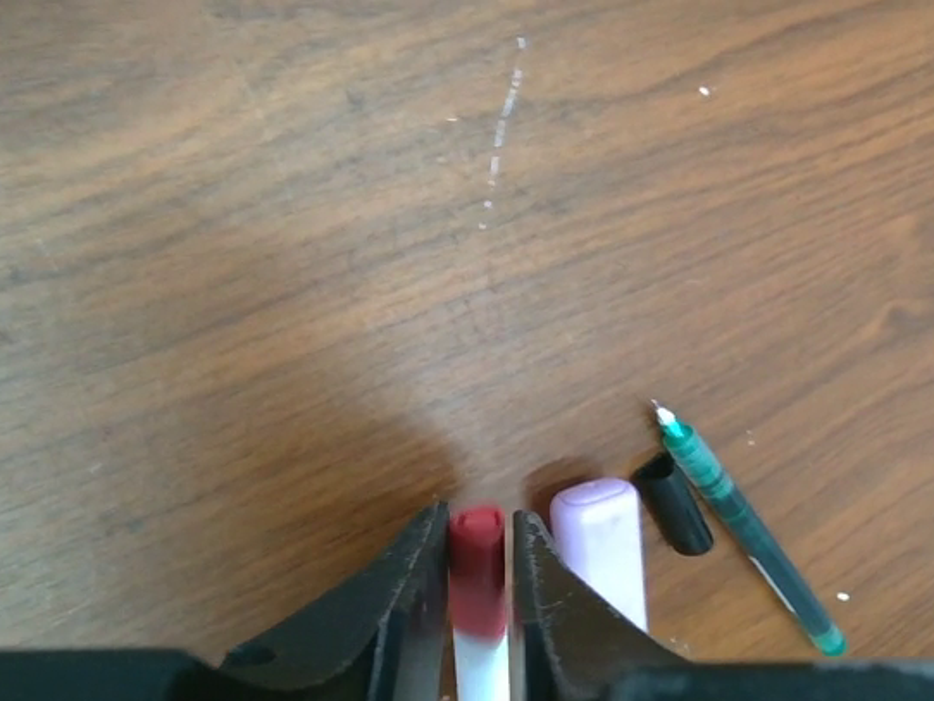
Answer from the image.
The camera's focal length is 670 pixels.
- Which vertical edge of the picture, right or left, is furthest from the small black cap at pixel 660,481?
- Left.
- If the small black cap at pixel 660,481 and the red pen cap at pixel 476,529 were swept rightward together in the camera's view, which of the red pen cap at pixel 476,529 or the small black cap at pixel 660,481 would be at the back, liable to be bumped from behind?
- The red pen cap.
